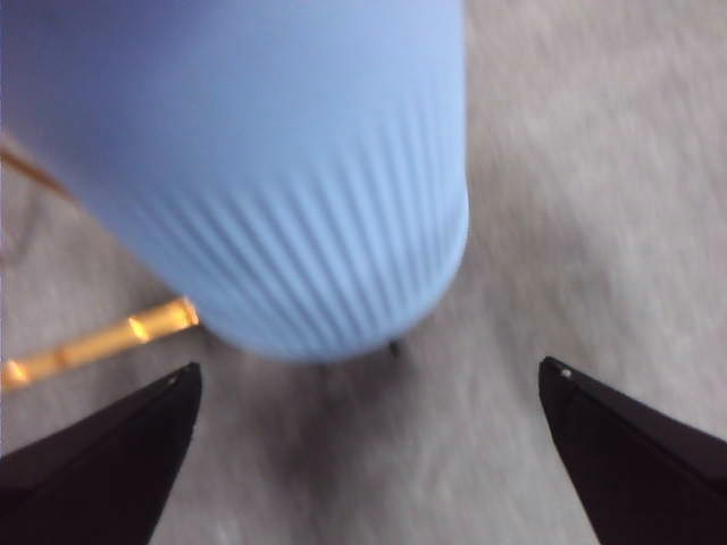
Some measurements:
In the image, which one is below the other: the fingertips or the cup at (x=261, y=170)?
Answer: the fingertips
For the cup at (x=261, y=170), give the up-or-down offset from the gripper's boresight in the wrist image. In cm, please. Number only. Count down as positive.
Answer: -6.0
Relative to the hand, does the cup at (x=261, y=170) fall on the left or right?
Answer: left
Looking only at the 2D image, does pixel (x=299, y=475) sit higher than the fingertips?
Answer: no
